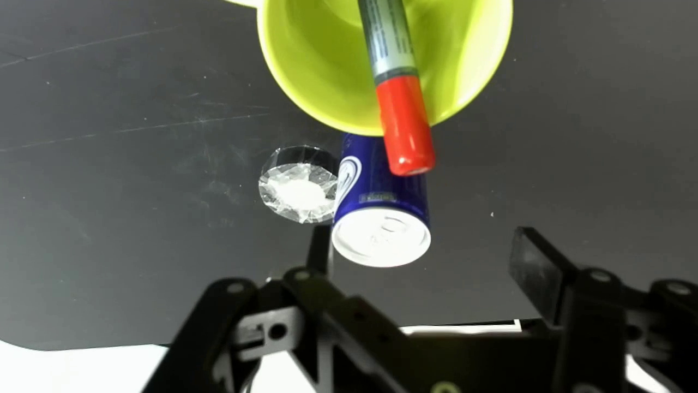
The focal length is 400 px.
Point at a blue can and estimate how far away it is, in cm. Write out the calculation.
Position in the image: (381, 235)
Endpoints: (335, 197), (427, 206)
Size in pixels = sqrt((427 - 335)^2 + (206 - 197)^2) = 92 px
Actual size: about 4.9 cm
Depth = focal length * actual size / size in pixels = 400 * 4.9 / 92 = 21.3 cm
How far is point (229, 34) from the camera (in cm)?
24.1
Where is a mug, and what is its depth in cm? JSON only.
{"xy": [308, 29], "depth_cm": 18.2}
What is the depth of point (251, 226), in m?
0.387
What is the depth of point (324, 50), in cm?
18.3
